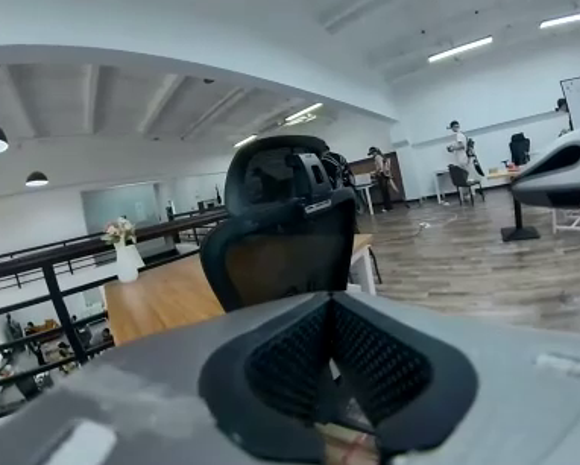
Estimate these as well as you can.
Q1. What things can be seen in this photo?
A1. There are office chairs, a wooden table, a vase of flowers, a black railing, ceiling lights and a few people.

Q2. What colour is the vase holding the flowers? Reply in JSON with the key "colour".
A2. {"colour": "white"}

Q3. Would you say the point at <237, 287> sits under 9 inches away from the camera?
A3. No

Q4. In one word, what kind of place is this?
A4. Office

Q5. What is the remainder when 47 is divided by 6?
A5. The remainder is 5.

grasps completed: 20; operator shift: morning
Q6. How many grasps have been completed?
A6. 20 grasps

